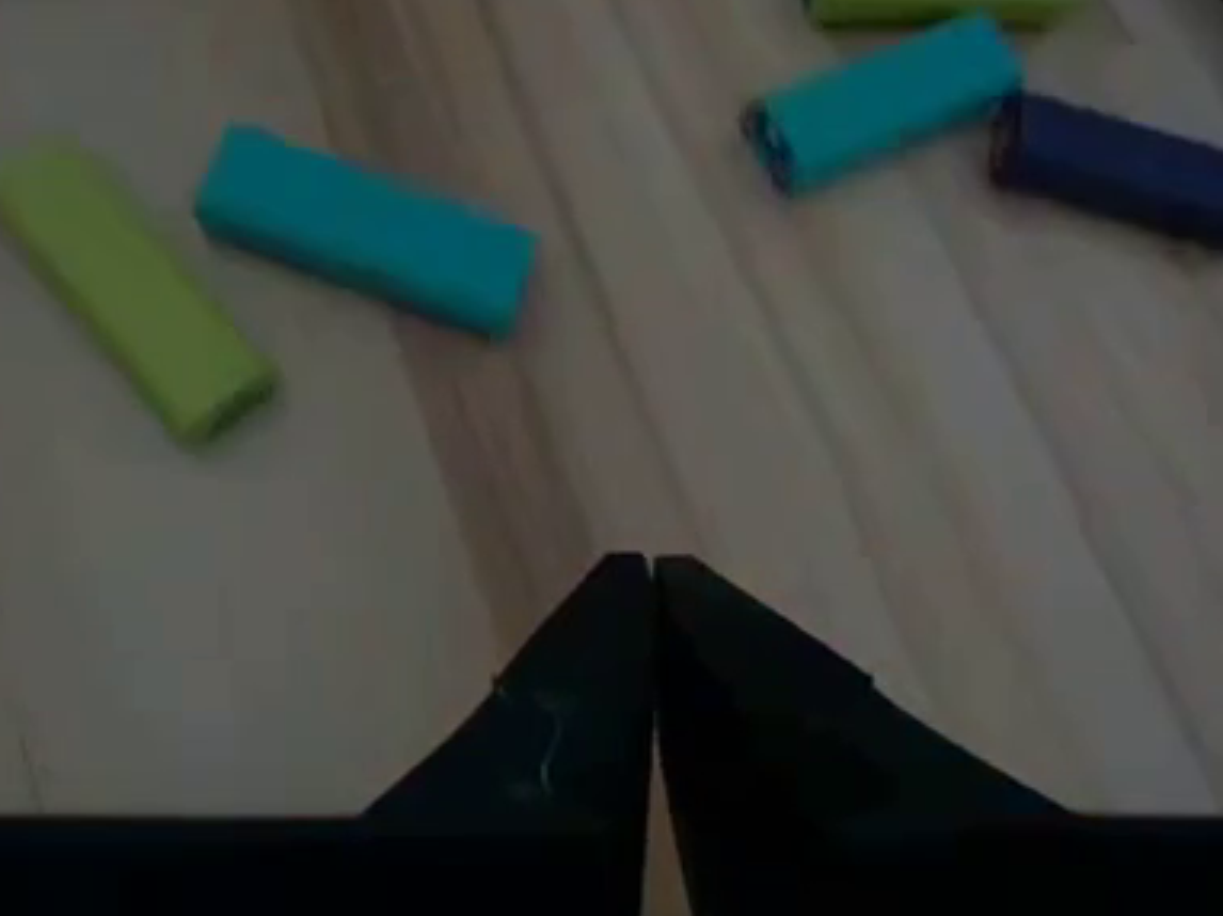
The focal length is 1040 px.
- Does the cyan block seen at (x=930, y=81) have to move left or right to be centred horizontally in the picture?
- Left
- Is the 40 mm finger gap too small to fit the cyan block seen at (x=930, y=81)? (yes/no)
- No
